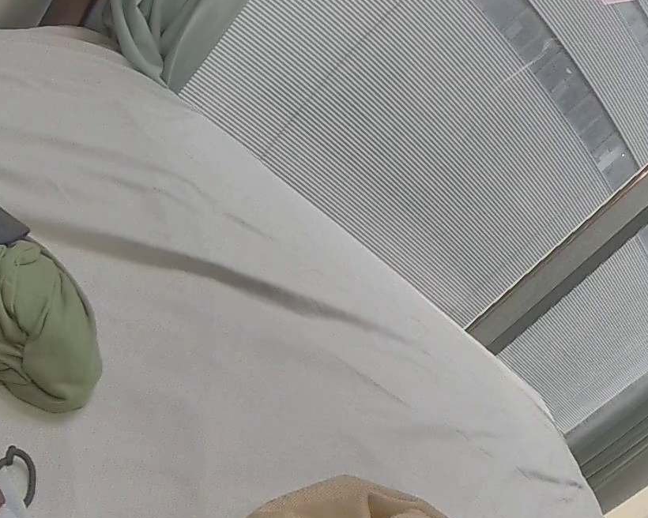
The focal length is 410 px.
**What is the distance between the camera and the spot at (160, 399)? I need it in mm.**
316 mm

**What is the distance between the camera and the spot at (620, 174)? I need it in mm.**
1286 mm

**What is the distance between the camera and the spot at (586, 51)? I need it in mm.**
1141 mm

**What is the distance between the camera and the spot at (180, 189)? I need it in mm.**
648 mm

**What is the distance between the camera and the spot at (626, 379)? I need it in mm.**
1481 mm

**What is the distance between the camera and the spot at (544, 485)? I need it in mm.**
720 mm

